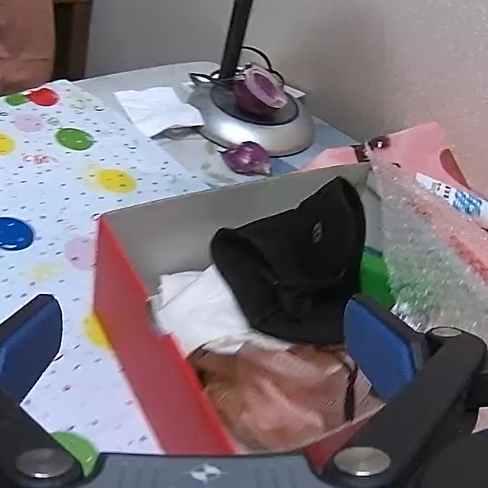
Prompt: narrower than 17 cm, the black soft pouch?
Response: Yes

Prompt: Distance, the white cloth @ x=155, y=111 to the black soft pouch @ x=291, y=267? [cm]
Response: 39.4

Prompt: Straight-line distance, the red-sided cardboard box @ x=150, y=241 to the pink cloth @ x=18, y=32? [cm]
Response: 81.7

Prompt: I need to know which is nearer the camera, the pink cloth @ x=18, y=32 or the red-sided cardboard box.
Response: red-sided cardboard box

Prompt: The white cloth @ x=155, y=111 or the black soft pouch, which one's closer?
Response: black soft pouch

